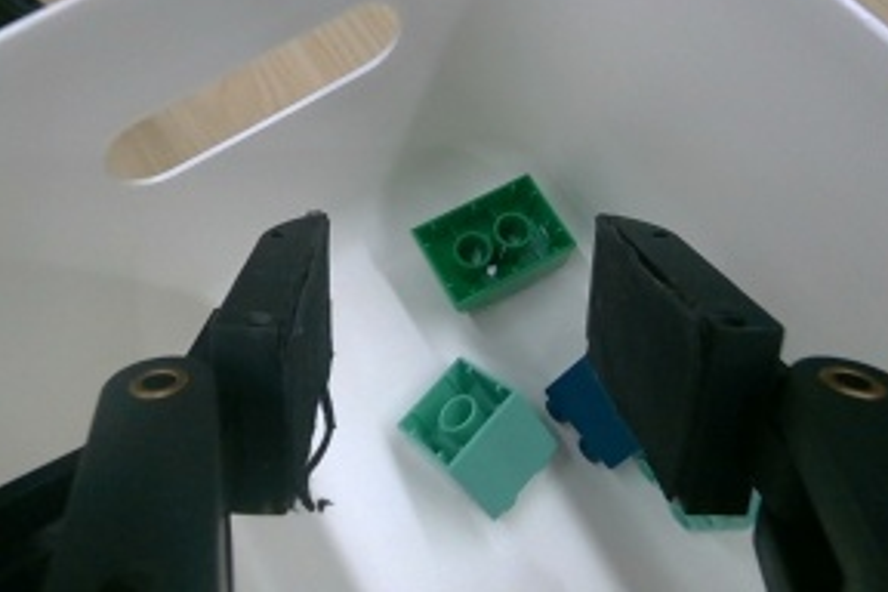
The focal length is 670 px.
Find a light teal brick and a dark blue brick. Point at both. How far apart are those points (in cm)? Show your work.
Light teal brick: at (479, 433), depth ~ 19.9 cm
Dark blue brick: at (587, 417), depth ~ 21.2 cm
Offset in the image plane ~ 3.6 cm
Depth offset = 21.2 - 19.9 = 1.3 cm
Distance = sqrt(offset in the image plane**2 + depth offset**2) = sqrt(3.6**2 + 1.3**2) = 3.8 cm
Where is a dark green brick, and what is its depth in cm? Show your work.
Position in the image: (491, 238)
Edge pixels: (435, 273), (557, 213)
Size in pixels = sqrt((557 - 435)**2 + (273 - 213)**2) = 136 px
Actual size ~ 4.7 cm
Distance from the camera = focal length * actual size / size in pixels = 670 * 4.7 / 136 = 23.2 cm
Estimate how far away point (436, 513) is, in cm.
21.8
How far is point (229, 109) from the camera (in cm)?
28.9
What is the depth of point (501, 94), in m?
0.218
